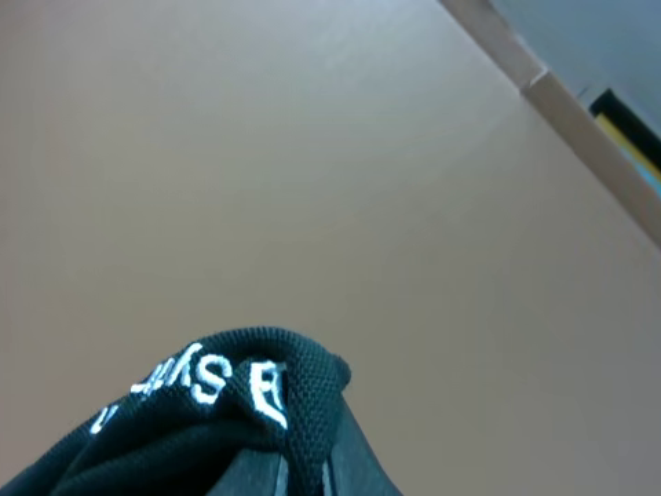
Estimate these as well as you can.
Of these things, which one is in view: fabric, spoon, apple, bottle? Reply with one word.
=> Fabric
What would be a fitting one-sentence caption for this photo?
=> Dark fabric with white lettering in front of a plain beige surface.
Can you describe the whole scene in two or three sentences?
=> A dark piece of ribbed fabric with white lettering rises into view at the bottom left, in front of a large, plain beige surface. A tan strip runs diagonally across the upper right corner, with a pale blue-grey area and some black, yellow and blue colouring beyond it. The picture is somewhat blurry.
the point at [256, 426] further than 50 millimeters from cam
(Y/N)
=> Y
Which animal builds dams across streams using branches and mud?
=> Beavers build dams across streams using branches and mud.
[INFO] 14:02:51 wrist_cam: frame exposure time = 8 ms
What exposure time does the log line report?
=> 8 ms
